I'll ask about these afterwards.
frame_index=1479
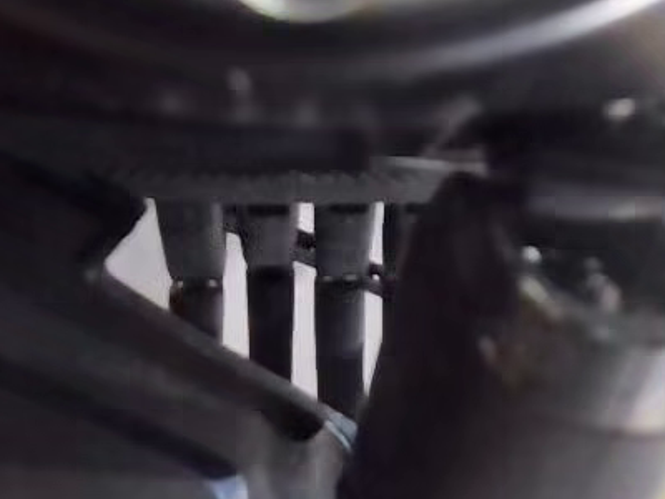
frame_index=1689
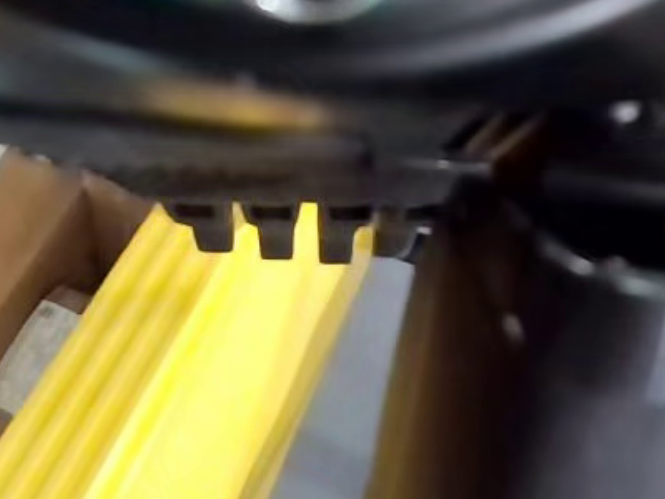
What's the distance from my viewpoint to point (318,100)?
5.0 cm.
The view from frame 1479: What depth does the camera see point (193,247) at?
12.1 cm.
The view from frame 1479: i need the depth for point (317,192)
7.4 cm.
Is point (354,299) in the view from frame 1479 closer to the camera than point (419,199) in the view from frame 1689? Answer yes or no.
No.
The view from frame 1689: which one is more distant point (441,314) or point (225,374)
Point (225,374).
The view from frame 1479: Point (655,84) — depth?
5.2 cm.
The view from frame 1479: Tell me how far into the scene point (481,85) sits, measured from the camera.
5.0 cm.
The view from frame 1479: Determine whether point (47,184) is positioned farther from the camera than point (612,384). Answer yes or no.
Yes.
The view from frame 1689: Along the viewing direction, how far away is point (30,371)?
39.9 cm.
